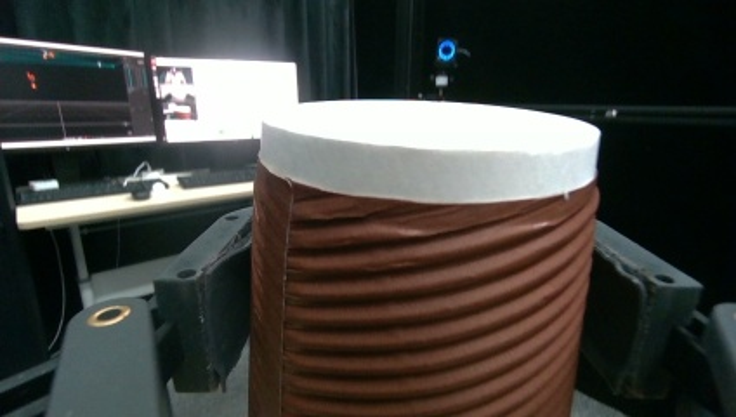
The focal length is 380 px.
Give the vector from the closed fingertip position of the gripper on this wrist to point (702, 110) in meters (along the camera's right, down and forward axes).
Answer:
(0.751, -0.232, 0.738)

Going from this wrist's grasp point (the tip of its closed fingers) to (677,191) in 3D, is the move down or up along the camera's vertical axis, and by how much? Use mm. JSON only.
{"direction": "up", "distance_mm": 49}

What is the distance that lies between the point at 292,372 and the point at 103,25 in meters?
2.00

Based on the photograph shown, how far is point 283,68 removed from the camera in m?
1.72

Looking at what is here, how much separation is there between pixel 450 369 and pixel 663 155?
1.14 metres

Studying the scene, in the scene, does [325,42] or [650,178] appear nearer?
[650,178]

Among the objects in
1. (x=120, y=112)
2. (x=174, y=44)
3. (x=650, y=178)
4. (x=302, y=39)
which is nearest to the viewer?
(x=650, y=178)

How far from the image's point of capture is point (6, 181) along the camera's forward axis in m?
1.08

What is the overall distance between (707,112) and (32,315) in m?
1.95

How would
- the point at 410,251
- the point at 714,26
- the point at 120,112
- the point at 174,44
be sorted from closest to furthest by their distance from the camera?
1. the point at 410,251
2. the point at 714,26
3. the point at 120,112
4. the point at 174,44

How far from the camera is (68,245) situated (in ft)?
5.08

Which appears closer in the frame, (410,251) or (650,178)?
(410,251)

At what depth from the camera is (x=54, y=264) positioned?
1528 mm

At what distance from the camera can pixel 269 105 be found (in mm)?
1733

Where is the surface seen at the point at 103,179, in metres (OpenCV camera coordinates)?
(-1.044, -0.115, 1.472)

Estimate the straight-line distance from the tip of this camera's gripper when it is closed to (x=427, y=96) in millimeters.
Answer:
1396

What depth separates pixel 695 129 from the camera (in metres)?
0.87

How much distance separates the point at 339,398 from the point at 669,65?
45.43 inches

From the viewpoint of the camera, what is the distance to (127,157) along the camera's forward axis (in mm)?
1624

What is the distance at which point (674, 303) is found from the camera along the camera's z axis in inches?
2.61

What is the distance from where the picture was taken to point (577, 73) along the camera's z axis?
1.04 metres

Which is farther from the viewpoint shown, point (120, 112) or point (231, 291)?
point (120, 112)

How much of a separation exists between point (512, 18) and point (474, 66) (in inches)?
7.48

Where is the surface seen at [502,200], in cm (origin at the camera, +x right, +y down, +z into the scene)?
(1.9, -0.1, 5.4)

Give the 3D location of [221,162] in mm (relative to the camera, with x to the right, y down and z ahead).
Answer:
(-717, -227, 1834)

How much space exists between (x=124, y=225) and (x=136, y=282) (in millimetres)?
261

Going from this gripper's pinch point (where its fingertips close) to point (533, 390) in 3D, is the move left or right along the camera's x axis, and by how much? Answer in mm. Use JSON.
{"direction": "right", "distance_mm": 18}
